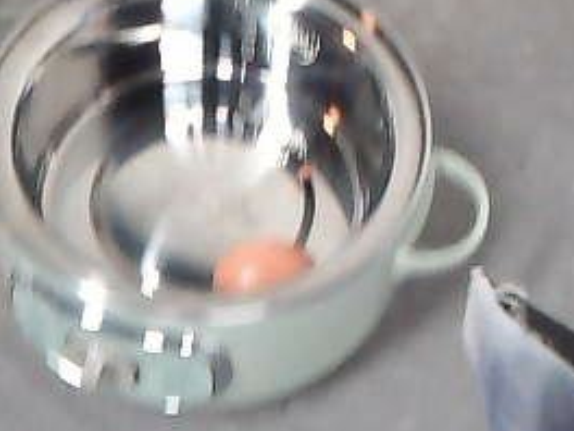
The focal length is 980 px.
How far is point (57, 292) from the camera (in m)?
0.461
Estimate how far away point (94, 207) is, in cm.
59.1
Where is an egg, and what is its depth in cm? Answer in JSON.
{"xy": [257, 264], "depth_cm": 52.9}
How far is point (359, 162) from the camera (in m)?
0.555
